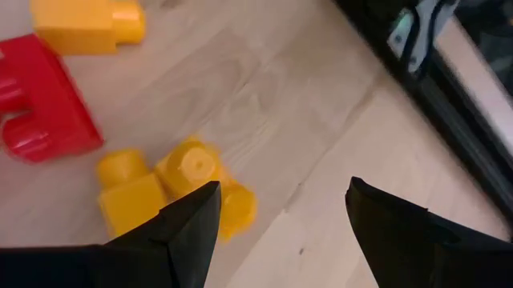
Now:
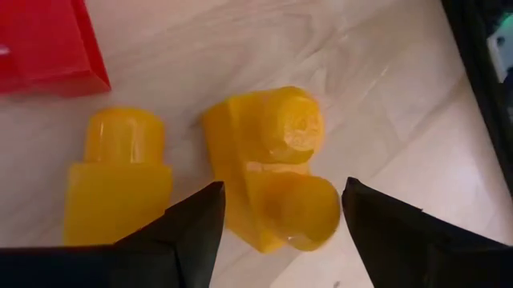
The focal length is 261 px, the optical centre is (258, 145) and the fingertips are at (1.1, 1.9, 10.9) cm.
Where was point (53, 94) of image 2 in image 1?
[69, 154]
